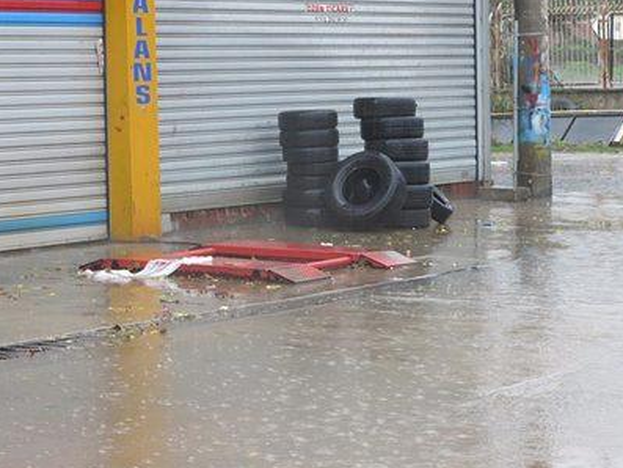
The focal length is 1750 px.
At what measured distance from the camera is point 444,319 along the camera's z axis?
11.6 m

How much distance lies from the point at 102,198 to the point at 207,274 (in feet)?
10.5

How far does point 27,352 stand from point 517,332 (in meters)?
3.03

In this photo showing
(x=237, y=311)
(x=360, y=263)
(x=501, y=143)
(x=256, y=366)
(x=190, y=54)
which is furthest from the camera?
(x=501, y=143)

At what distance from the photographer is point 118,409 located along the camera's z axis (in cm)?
879

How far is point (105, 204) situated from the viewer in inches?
663

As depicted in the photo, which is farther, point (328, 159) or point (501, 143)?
point (501, 143)

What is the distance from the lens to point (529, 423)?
8246 millimetres

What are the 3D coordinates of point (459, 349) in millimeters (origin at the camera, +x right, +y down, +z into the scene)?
(877, 686, 10398)

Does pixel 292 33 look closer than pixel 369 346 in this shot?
No

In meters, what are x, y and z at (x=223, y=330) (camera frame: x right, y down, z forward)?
(-0.57, 0.63, 11.41)

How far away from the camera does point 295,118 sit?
17.8m

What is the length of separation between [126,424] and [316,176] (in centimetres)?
955

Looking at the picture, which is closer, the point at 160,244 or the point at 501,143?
the point at 160,244

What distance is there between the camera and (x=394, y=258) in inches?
569

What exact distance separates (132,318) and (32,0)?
5.20 meters

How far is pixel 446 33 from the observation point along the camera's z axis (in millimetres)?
21054

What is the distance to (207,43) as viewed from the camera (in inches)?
703

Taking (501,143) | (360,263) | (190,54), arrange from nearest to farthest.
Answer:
(360,263) → (190,54) → (501,143)

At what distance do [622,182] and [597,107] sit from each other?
1546 cm

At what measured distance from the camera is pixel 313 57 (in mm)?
19213

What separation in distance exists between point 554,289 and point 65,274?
4.02 meters

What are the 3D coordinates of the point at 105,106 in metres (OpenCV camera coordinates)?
(-1.96, -1.22, 16.76)
